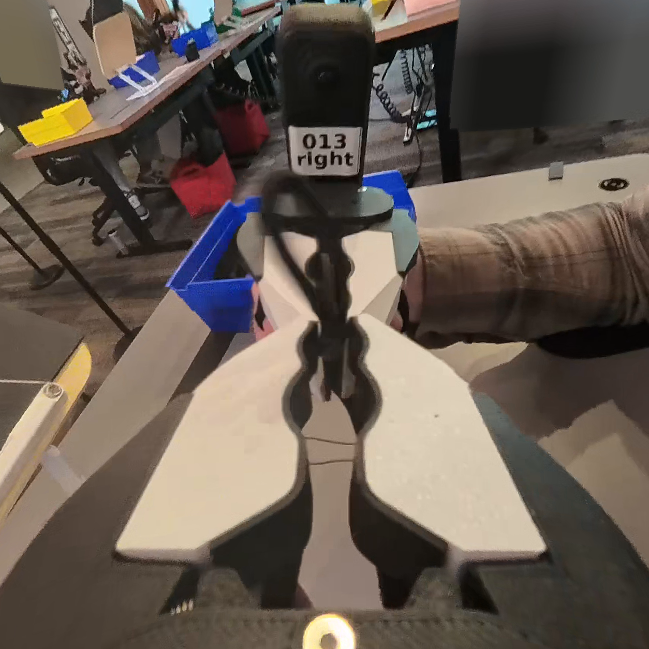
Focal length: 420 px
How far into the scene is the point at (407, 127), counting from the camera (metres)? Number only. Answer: 2.91
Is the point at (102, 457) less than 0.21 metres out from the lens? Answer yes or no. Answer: No
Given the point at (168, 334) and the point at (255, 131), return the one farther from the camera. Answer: point at (255, 131)
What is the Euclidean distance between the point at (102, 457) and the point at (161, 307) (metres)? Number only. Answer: 0.29
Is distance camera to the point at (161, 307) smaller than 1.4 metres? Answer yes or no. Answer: Yes
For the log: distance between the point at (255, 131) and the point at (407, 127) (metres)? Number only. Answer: 1.19
